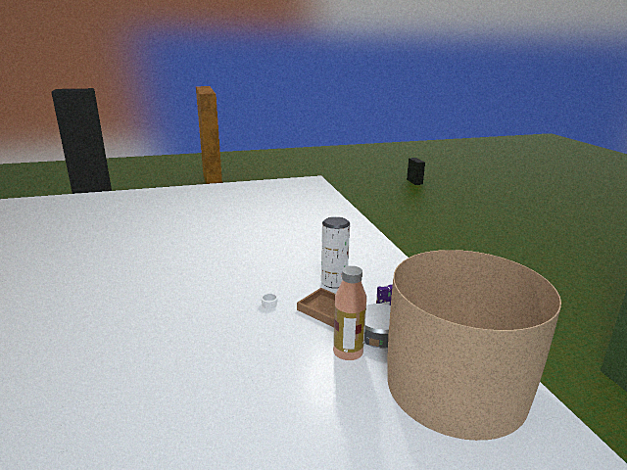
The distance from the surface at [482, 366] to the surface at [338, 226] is 0.40 m.
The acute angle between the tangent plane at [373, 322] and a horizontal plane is 1°.
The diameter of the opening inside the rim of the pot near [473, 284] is 0.20 m.
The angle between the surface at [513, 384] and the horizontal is 89°.
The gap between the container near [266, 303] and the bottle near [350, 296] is 0.15 m.
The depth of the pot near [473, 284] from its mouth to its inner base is 0.16 m.
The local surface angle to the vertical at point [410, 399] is 3°.
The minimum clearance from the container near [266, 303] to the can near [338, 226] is 0.11 m.
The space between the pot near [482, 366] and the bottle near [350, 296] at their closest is 0.04 m.
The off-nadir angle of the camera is 66°.
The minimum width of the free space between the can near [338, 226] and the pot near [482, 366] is 0.21 m.
